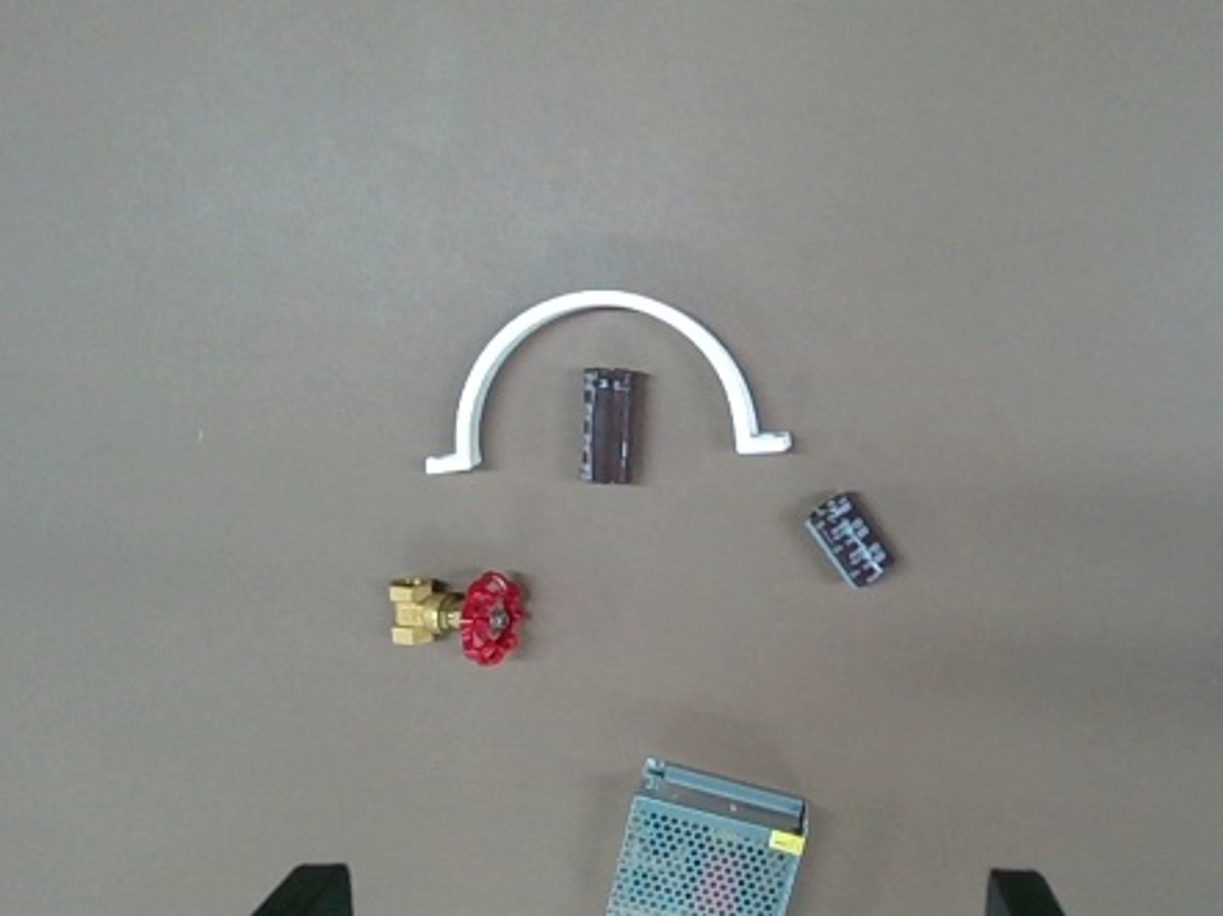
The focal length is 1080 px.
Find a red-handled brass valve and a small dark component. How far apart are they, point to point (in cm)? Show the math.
Red-handled brass valve: pixel (485, 615), depth ≈ 58.6 cm
Small dark component: pixel (612, 388), depth ≈ 57.5 cm
Gap in the image plane ≈ 14.1 cm
Depth gap = 58.6 - 57.5 = 1.1 cm
Straight-line distance = √(gap in the image plane² + depth gap²) = √(14.1² + 1.1²) = 14.1 cm
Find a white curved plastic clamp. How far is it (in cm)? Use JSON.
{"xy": [748, 441], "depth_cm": 57.3}
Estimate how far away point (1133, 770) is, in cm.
61.6
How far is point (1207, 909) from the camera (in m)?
0.63
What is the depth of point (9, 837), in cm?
67.1
